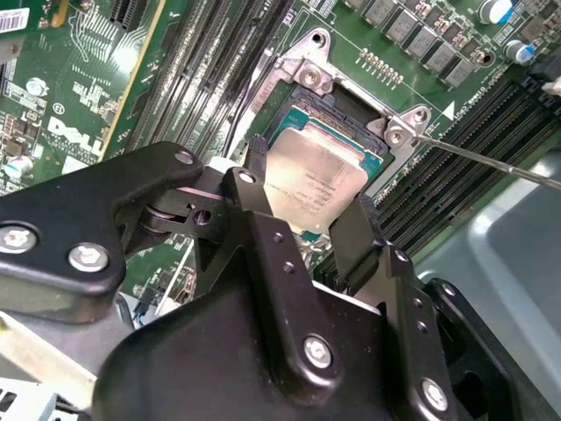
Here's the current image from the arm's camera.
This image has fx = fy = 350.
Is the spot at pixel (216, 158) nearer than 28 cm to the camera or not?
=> Yes.
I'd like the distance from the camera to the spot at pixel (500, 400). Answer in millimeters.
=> 82 mm from the camera.
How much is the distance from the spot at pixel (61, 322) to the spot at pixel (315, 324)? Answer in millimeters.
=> I'd say 45 mm.
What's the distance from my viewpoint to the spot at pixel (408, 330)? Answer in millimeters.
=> The camera is 80 mm from the spot at pixel (408, 330).
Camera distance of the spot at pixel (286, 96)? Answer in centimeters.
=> Around 15.0 cm.
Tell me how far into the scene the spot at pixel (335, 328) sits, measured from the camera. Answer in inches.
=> 3.1 in or so.
